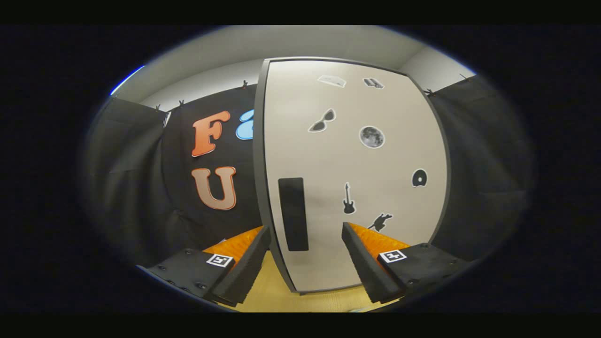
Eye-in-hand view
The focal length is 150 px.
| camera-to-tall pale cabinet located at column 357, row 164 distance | 23.6 centimeters |
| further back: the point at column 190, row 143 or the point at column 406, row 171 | The point at column 190, row 143 |
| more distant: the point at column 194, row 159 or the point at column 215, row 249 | The point at column 194, row 159 |
